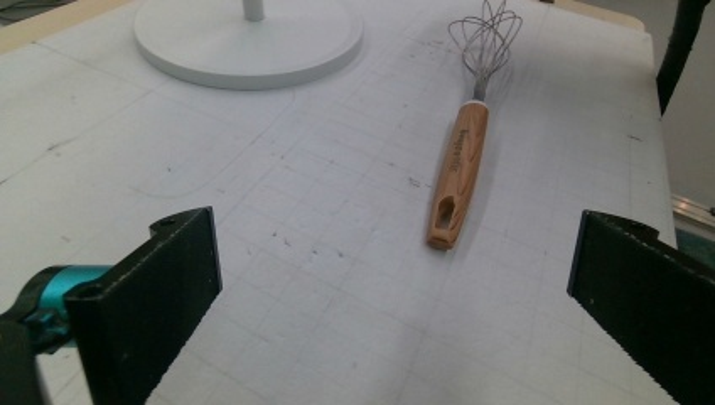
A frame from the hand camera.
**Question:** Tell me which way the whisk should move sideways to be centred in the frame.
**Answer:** Left

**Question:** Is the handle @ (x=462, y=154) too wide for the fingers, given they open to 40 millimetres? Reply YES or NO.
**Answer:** NO

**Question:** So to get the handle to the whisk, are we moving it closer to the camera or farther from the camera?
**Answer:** Farther

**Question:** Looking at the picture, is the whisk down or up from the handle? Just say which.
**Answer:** Up

